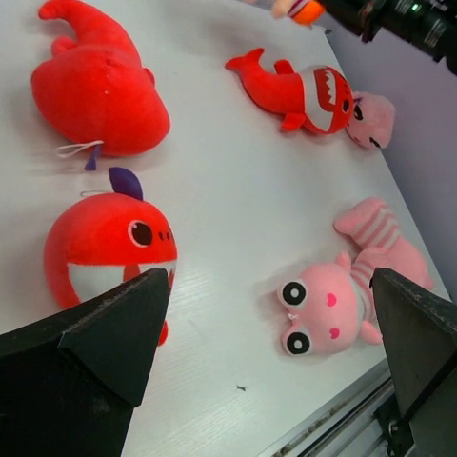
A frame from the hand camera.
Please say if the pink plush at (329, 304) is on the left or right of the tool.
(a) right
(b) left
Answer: a
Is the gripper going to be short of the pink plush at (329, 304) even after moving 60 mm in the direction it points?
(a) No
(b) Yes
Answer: b
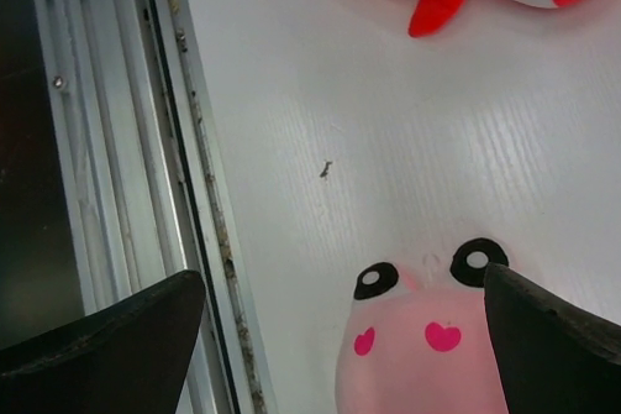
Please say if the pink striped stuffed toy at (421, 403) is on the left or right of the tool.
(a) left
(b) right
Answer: b
